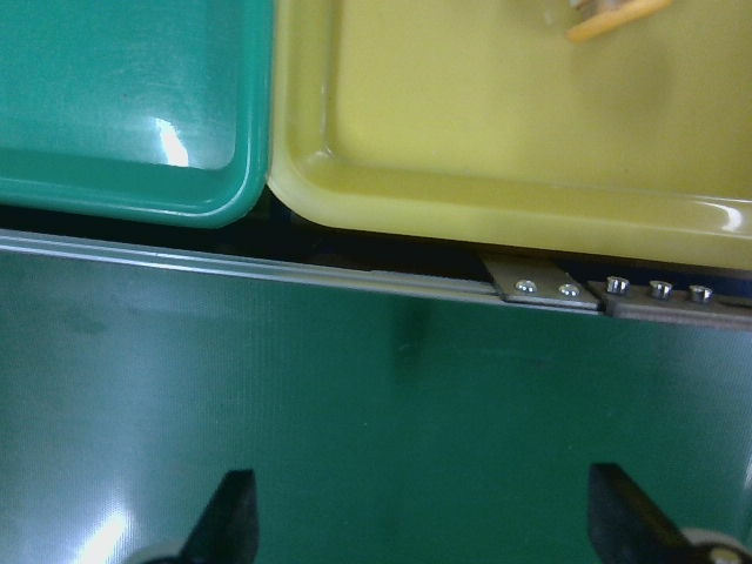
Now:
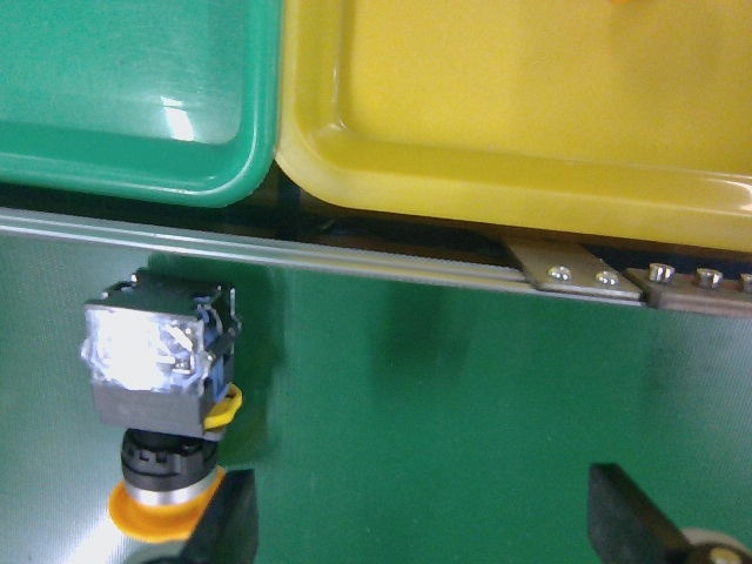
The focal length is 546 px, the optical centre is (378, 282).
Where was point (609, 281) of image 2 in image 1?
[570, 293]
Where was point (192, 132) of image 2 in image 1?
[188, 158]
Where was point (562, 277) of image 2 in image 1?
[528, 290]
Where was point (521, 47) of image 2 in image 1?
[491, 80]
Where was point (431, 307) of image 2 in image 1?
[413, 319]
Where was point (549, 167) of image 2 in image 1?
[519, 189]
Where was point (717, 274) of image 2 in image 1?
[667, 285]
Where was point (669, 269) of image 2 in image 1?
[624, 282]
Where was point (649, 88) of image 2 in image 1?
[609, 117]
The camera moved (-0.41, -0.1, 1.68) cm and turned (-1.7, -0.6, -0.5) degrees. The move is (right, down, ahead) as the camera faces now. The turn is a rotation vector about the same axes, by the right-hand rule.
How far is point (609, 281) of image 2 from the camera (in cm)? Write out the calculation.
In image 1: (570, 293)
Lens distortion: small
Without the rotation = (570, 293) rotated by (1.7, 0.6, 0.5) degrees = (576, 279)
Disparity in x = 576 − 609 = -33 px
Pixels from centre = 576 − 378 = 198 px
Depth = (focal length × move right − pixels from centre × move ahead) ÷ disparity = (546 × (-0.41) − 198 × 1.68) ÷ (-33) = (-223.86 − 332.64) ÷ (-33) = -556.5 ÷ (-33) = 16.9 cm
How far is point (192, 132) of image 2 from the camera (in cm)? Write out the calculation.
In image 1: (188, 158)
Lens distortion: small
Without the rotation = (188, 158) rotated by (1.7, 0.6, 0.5) degrees = (194, 140)
Disparity in y = 140 − 132 = 8 px, too small to triangulate
Depth by eye ≈ 22.1 cm
